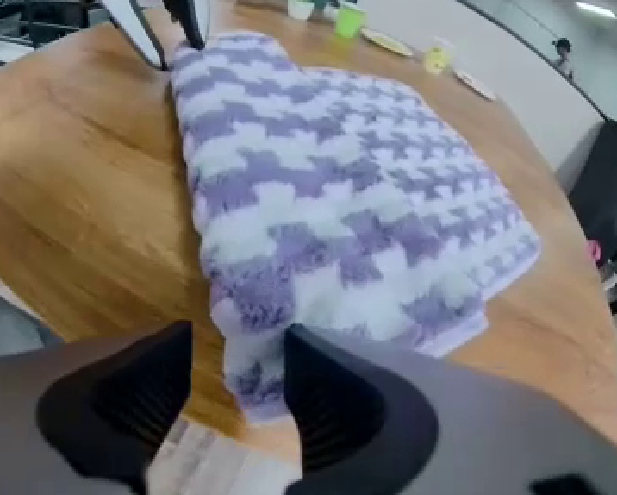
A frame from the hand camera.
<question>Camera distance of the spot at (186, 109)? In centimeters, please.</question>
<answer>17.1 cm</answer>
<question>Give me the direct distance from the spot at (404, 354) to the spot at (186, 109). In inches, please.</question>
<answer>8.2 in</answer>
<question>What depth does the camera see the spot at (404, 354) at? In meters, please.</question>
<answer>0.080 m</answer>
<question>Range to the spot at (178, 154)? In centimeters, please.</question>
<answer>17.8 cm</answer>
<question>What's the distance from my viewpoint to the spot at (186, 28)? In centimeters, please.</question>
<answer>18.3 cm</answer>
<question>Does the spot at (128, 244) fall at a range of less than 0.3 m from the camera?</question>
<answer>yes</answer>
